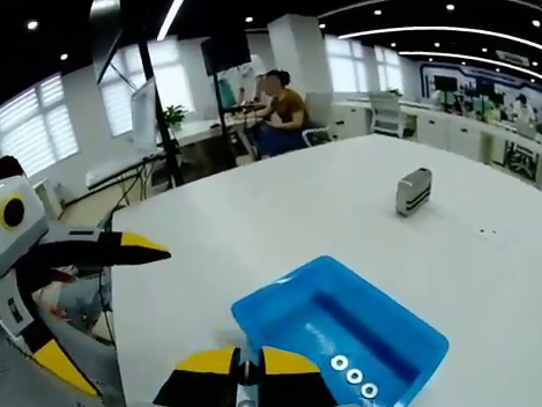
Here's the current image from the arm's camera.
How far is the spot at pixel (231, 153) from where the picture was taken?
94.6 inches

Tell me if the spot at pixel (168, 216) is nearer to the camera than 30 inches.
yes

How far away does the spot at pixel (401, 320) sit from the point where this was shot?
6.9 inches

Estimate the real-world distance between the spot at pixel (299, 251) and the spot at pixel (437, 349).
9.6 inches

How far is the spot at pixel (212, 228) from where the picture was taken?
17.6 inches

